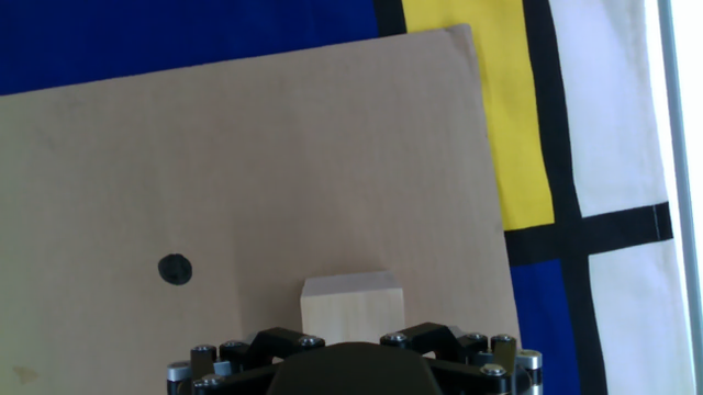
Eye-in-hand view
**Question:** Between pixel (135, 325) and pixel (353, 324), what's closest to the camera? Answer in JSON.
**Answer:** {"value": "pixel (353, 324)"}

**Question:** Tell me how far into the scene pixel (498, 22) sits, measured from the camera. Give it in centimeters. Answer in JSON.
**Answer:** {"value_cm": 35.2}

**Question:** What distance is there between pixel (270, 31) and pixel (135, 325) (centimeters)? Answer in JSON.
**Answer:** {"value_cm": 22.2}

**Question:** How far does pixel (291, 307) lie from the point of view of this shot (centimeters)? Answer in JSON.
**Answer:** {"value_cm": 34.6}

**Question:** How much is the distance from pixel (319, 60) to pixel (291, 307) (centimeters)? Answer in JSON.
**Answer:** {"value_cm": 17.2}

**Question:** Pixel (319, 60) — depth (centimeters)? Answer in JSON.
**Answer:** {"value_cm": 34.3}

